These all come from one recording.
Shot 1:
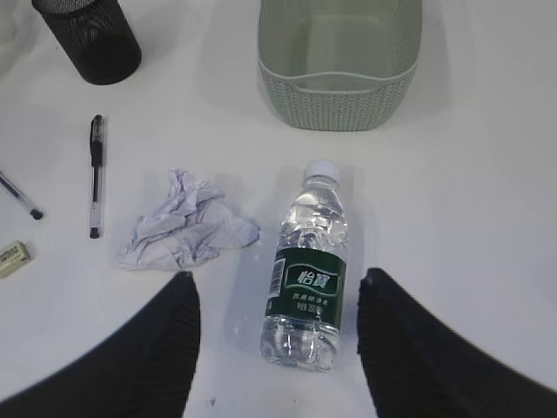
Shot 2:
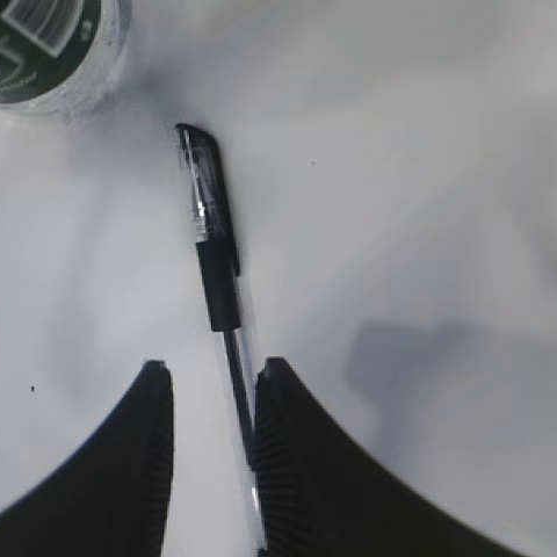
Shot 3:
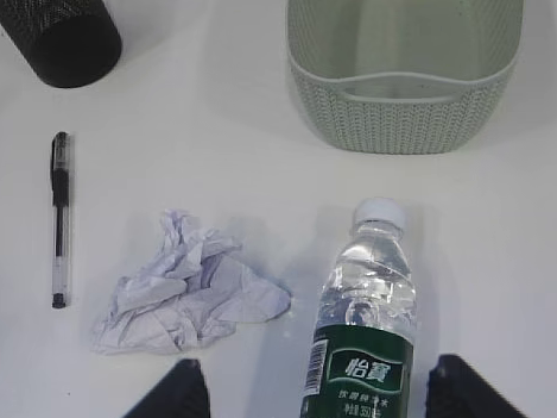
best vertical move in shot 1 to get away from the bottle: up
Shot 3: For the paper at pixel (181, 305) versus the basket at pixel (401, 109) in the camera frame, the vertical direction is down.
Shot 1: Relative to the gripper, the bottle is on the right.
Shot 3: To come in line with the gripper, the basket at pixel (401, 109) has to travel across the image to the left.
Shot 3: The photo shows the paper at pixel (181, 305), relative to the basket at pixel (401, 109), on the left.
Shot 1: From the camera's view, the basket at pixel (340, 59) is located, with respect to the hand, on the right.
